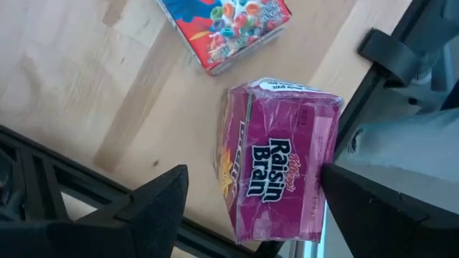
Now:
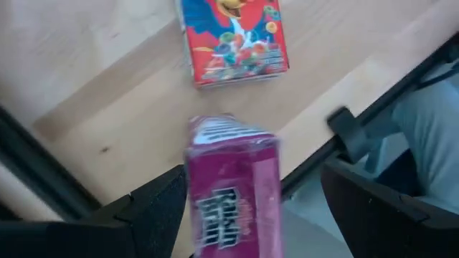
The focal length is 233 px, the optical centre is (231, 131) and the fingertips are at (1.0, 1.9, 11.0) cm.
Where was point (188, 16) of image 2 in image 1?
[174, 10]
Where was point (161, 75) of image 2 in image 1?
[174, 77]
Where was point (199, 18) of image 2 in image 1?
[184, 8]
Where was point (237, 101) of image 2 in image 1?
[254, 72]
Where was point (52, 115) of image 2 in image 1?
[104, 150]
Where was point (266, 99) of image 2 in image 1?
[282, 58]
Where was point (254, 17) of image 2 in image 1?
out of view
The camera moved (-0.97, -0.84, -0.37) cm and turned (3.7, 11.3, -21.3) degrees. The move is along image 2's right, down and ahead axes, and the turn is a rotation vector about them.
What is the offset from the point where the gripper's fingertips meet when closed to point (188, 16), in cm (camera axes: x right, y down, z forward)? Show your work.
Same point in image 1: (174, 10)
Lens distortion: small
With the camera's turn undone = (174, 10) rotated by (-3.7, -11.3, 21.3) degrees = (174, 2)
Parallax in x = 174 - 188 = -14 px
Pixels from centre = 174 - 231 = -57 px
Depth = (focal length * move right - pixels from centre * move ahead) / parallax = (233 * (-0.97) - (-57) * (-0.37)) / (-14) = (-226.01 - 21.09) / (-14) = -247.1 / (-14) = 17.6 cm
Right of the camera = (x - centre x) * depth / focal length = (188 - 231) * 17.6 / 233 = -3.2 cm
Down from the camera = (y - centre y) * depth / focal length = (16 - 131) * 17.6 / 233 = -8.7 cm
From the fingertips = (right, down, depth) - fingertips = (-3.2, -8.7, 17.6) - (1.0, 1.9, 11.0) = (-4.2, -10.6, 6.6) cm
Would closing now pinch that exact spot? no
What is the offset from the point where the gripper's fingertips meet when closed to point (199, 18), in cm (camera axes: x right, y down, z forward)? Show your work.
Same point in image 1: (184, 8)
Lens distortion: small, but there's too little parallax to triangulate reliably
Estimated depth: about 16.9 cm
Right of the camera = (x - centre x) * depth / focal length = (199 - 231) * 16.9 / 233 = -2.3 cm
Down from the camera = (y - centre y) * depth / focal length = (18 - 131) * 16.9 / 233 = -8.2 cm
From the fingertips = (right, down, depth) - fingertips = (-2.3, -8.2, 16.9) - (1.0, 1.9, 11.0) = (-3.3, -10.1, 5.9) cm
Would closing now pinch that exact spot? no
